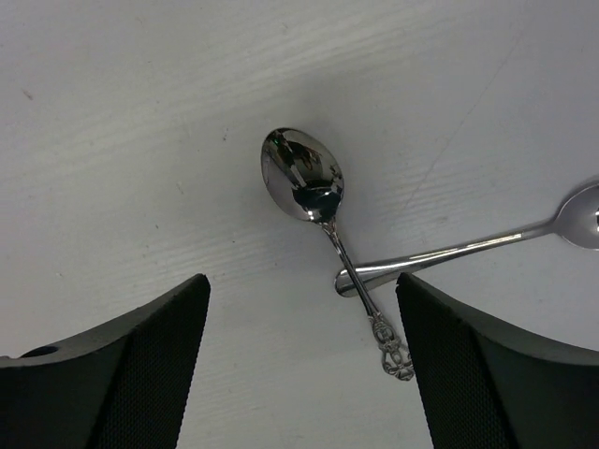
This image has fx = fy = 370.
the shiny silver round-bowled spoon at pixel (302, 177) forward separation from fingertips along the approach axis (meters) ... 0.035
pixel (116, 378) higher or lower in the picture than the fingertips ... lower
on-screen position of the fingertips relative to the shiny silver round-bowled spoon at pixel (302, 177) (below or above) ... below
